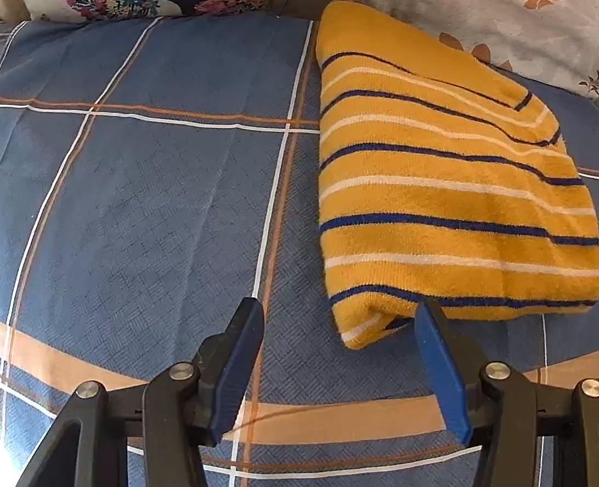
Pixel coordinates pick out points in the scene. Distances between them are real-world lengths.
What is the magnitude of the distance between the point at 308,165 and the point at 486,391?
18.9 cm

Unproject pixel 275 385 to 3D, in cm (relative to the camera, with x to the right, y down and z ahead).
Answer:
(-1.5, 7.8, 17.5)

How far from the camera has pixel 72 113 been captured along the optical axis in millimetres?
233

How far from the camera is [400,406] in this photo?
0.573 ft

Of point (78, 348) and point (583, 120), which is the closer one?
point (78, 348)

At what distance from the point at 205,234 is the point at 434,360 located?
155 millimetres

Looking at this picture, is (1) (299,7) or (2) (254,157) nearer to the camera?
(2) (254,157)

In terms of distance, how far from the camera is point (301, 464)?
6.23 inches

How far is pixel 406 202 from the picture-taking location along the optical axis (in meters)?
0.171

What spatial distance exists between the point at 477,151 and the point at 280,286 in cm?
15.3

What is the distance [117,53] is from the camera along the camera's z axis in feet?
0.858

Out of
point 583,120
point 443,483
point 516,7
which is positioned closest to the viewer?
point 443,483

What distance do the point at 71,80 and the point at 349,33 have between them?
27.0 cm

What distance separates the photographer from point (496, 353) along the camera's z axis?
0.188 m

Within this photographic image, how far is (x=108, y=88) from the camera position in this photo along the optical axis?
0.806ft

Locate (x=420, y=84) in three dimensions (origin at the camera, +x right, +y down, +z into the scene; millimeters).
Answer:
(90, -119, 222)

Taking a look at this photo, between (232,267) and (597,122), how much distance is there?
471mm

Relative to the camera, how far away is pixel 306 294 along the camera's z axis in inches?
7.72

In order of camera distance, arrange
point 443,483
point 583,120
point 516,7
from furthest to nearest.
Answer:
point 583,120 → point 516,7 → point 443,483

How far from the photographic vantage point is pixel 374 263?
16.1 cm

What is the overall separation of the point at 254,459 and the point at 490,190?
8.06 inches

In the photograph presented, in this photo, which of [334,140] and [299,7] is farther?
[299,7]

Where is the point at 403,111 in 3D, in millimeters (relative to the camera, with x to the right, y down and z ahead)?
(68, -87, 204)
